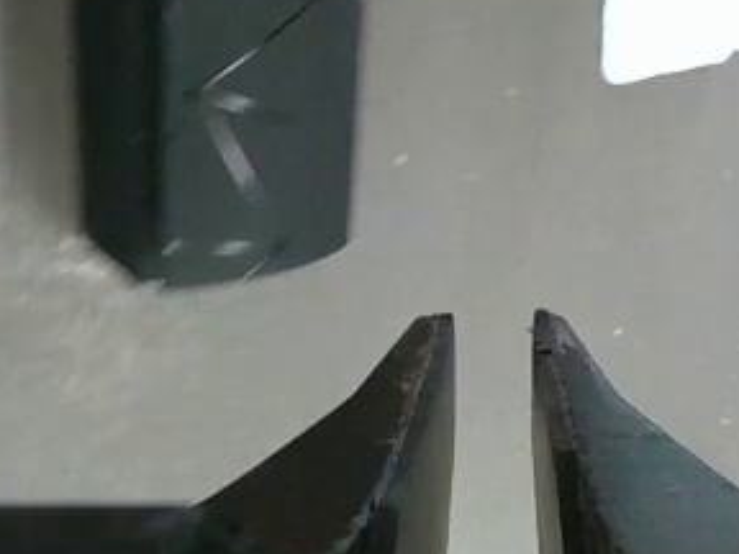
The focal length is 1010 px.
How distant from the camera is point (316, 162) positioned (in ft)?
0.721

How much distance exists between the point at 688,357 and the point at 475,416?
0.123 m

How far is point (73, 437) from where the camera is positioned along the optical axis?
245 millimetres

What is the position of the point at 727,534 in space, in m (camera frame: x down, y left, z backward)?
(0.019, -0.026, -0.072)

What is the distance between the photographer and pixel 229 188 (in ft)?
0.683

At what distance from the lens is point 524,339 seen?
33.7cm

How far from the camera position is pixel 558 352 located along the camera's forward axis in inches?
4.96

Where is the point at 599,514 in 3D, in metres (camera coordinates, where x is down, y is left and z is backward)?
(0.018, -0.018, -0.078)

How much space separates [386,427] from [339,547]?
0.031 m

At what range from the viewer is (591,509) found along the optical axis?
0.079m

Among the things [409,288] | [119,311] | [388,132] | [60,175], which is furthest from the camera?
[409,288]

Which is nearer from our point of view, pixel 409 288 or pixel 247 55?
pixel 247 55

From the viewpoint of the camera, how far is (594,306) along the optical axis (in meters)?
0.355

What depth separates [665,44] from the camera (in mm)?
332

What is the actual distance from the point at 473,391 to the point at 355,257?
75 mm

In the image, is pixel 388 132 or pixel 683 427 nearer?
pixel 388 132

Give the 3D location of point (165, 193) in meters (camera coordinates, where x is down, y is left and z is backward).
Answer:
(-0.017, 0.039, -0.201)

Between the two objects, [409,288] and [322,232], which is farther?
[409,288]

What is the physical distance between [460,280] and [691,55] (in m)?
0.123

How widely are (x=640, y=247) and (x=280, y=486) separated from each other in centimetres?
29.6

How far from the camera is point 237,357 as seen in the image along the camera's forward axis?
266mm

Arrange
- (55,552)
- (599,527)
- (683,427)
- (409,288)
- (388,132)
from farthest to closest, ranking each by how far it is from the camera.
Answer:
(683,427) > (409,288) > (388,132) > (599,527) > (55,552)

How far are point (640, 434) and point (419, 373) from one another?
30 mm
